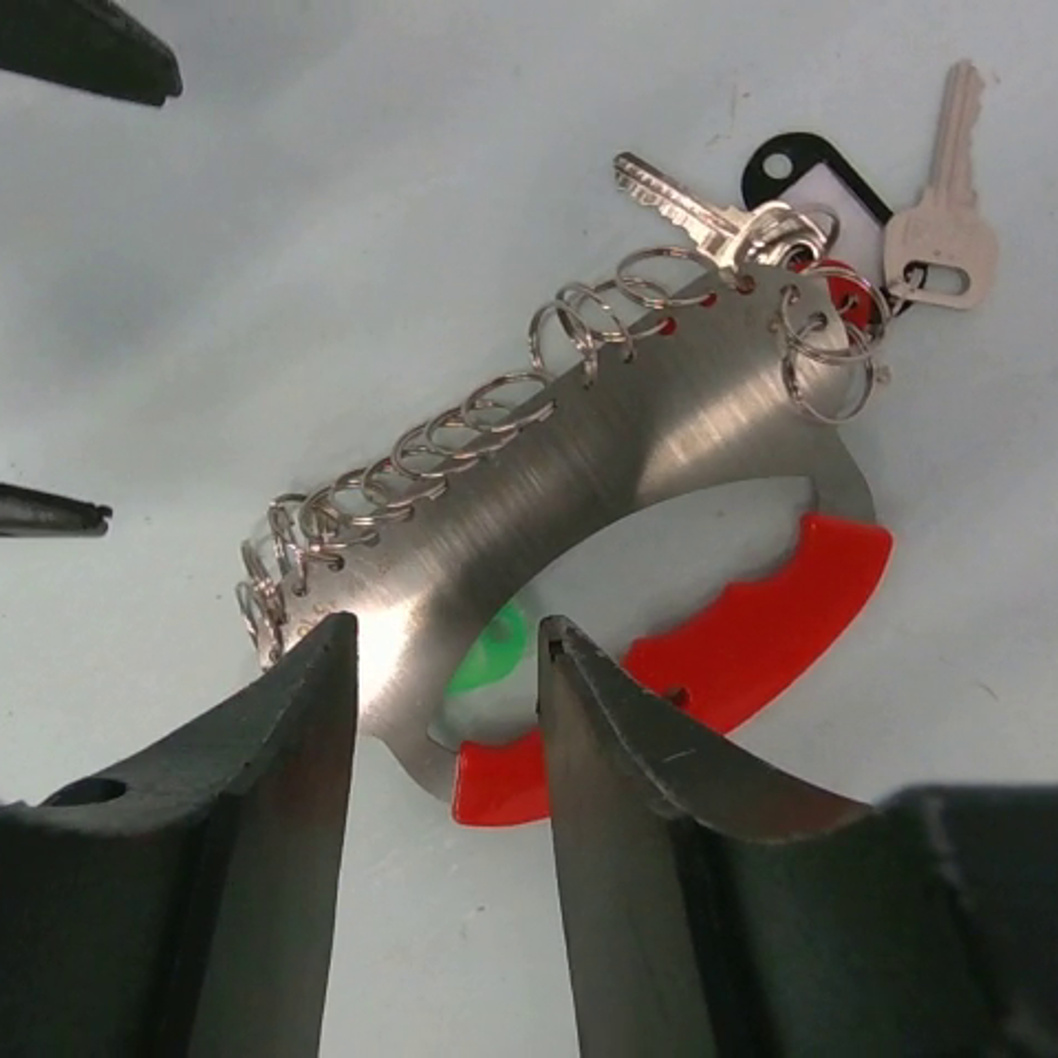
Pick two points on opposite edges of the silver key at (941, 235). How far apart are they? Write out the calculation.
Real span ≈ 4.3 cm
Edge pixels: (941, 109), (941, 305)
Span in the image = 305 − 109 = 196 px
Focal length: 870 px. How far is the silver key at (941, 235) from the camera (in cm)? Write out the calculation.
Distance = focal length × real span / span in the image = 870 × 4.3 / 196 = 19.1 cm
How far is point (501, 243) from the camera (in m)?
0.204
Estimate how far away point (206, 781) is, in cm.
7.8
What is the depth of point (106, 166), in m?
0.220
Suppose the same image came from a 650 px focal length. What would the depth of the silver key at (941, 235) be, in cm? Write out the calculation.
Distance = focal length × real span / span in the image = 650 × 4.3 / 196 = 14.3 cm
